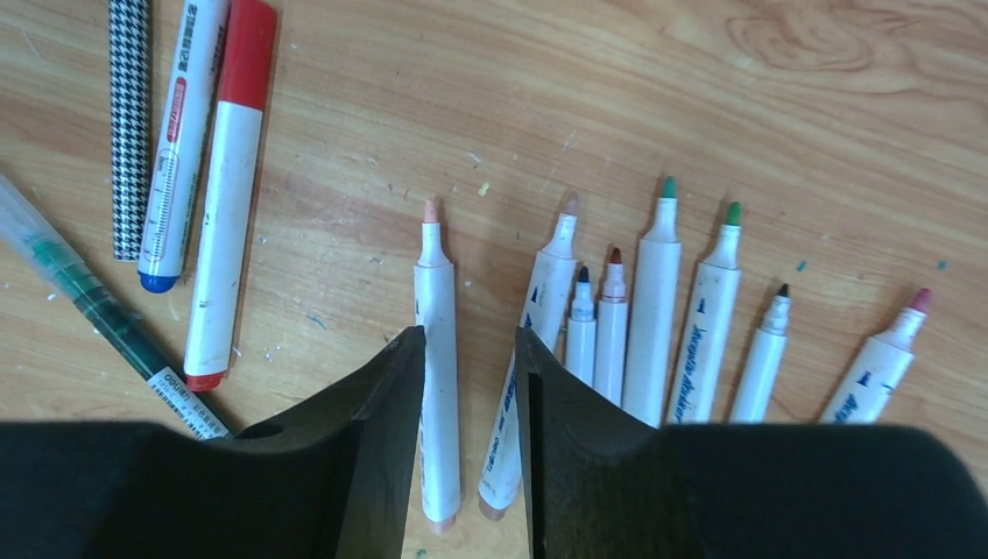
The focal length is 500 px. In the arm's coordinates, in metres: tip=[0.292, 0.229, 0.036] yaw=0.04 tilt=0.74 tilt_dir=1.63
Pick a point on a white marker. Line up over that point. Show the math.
White marker: pixel (880, 367)
Spot straight below the gripper: (472, 327)
Error right in the image ≈ 0.132 m
Error up in the image ≈ -0.011 m
Image right, in the arm's axes = (cos(yaw), sin(yaw)) = (cos(0.04), sin(0.04)) = (0.999, 0.040)
Image up, in the arm's axes = (-sin(yaw), cos(yaw)) = (-0.040, 0.999)
Move = error right * image right + error up * image up = 0.132 * (0.999, 0.040) + (-0.011) * (-0.040, 0.999) = (0.132, -0.006) m
Goal = tip + move = (0.292, 0.229) + (0.132, -0.006) = (0.424, 0.223) m
Distance to move = sqrt(0.132^2 + (-0.006)^2) = 0.132 m
Lined up before the move (within 0.02 m)? 0.132 >= 0.02, so no
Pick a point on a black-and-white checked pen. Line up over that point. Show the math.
Black-and-white checked pen: pixel (135, 57)
Spot straight below the gripper: (472, 327)
Error right in the image ≈ -0.101 m
Error up in the image ≈ 0.084 m
Image right, in the arm's axes = (cos(yaw), sin(yaw)) = (cos(0.04), sin(0.04)) = (0.999, 0.040)
Image up, in the arm's axes = (-sin(yaw), cos(yaw)) = (-0.040, 0.999)
Move = error right * image right + error up * image up = -0.101 * (0.999, 0.040) + 0.084 * (-0.040, 0.999) = (-0.104, 0.080) m
Goal = tip + move = (0.292, 0.229) + (-0.104, 0.080) = (0.188, 0.309) m
Distance to move = sqrt((-0.104)^2 + 0.080^2) = 0.131 m
Lined up before the move (within 0.02 m)? 0.131 >= 0.02, so no
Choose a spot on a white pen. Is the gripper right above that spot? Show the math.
White pen: pixel (767, 349)
Spot straight below the gripper: (472, 327)
Error right in the image ≈ 0.096 m
Error up in the image ≈ -0.006 m
Image right, in the arm's axes = (cos(yaw), sin(yaw)) = (cos(0.04), sin(0.04)) = (0.999, 0.040)
Image up, in the arm's axes = (-sin(yaw), cos(yaw)) = (-0.040, 0.999)
Move = error right * image right + error up * image up = 0.096 * (0.999, 0.040) + (-0.006) * (-0.040, 0.999) = (0.096, -0.002) m
Goal = tip + move = (0.292, 0.229) + (0.096, -0.002) = (0.388, 0.227) m
Distance to move = sqrt(0.096^2 + (-0.002)^2) = 0.096 m
Lined up (within 0.02 m)? 0.096 >= 0.02, so no
